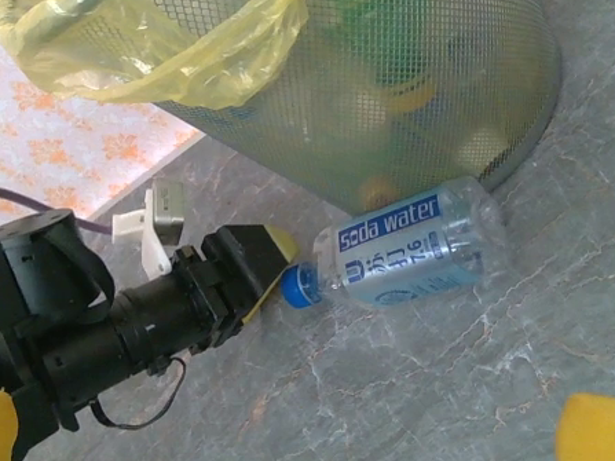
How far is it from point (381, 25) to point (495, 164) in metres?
0.153

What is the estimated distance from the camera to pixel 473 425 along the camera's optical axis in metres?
0.326

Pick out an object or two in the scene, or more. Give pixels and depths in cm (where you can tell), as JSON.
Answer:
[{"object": "yellow plastic bag", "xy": [186, 44], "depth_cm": 21.4}, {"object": "round wire-mesh bin", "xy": [446, 44]}]

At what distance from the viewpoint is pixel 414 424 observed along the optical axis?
1.145ft

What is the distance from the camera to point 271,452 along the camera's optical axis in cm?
41.1

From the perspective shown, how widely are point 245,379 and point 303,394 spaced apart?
0.065 m

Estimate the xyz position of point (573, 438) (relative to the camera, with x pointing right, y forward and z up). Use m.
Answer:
(0.044, 0.092, -0.035)

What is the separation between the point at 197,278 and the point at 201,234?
0.218 m

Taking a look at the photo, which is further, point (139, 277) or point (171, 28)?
point (139, 277)

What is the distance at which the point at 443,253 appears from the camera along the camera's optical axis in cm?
31.9

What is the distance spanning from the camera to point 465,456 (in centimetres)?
32.3

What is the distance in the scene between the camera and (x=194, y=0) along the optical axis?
197mm

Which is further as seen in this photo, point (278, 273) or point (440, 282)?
point (278, 273)

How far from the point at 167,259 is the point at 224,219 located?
7.07 inches

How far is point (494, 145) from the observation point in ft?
1.141

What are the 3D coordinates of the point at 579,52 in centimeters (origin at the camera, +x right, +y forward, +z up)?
(18.9, 37.5, 12.3)

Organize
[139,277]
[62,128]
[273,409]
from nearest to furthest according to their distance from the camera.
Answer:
[273,409], [139,277], [62,128]

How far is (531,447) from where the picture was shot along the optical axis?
30.2cm
